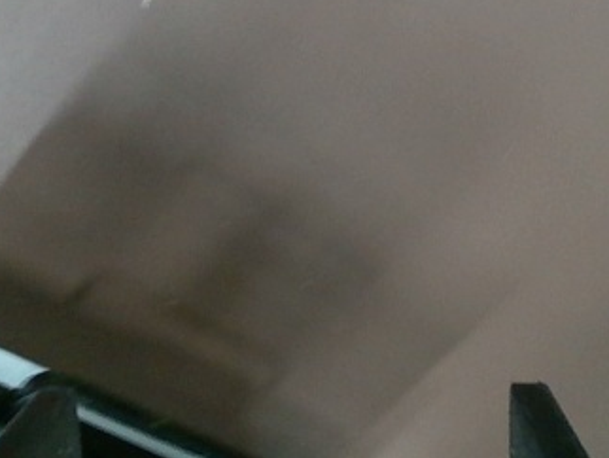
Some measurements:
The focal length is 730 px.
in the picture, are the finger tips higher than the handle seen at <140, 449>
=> Yes.
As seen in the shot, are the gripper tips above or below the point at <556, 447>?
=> Above.
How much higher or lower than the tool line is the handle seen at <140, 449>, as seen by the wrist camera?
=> 15.0 centimetres down.
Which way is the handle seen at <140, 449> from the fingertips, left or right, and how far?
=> 10.1 centimetres left.
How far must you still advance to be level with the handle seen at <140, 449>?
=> About 23.3 centimetres.
